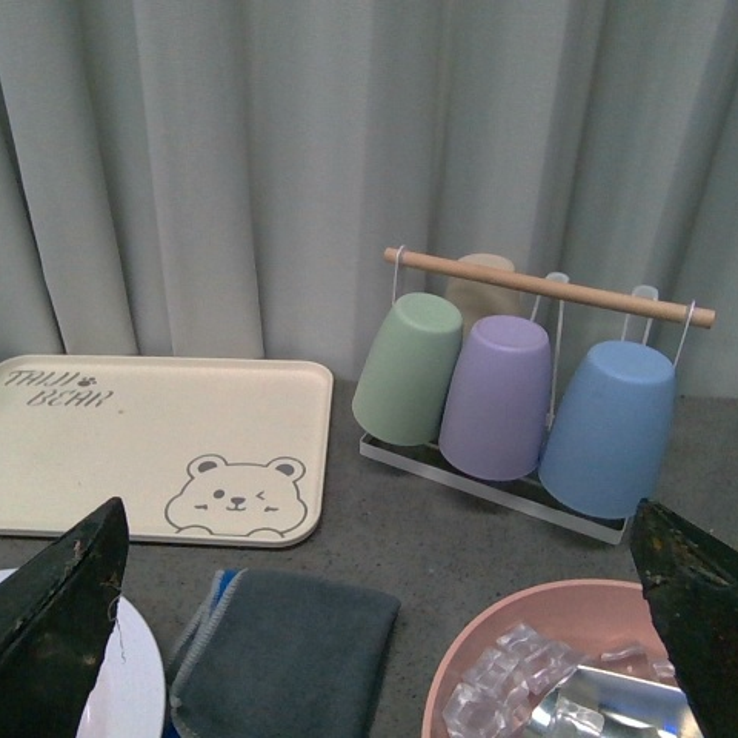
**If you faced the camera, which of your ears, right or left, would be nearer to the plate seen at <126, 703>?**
right

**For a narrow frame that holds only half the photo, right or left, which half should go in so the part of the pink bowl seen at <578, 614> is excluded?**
left

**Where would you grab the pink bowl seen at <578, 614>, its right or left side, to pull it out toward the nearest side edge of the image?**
right

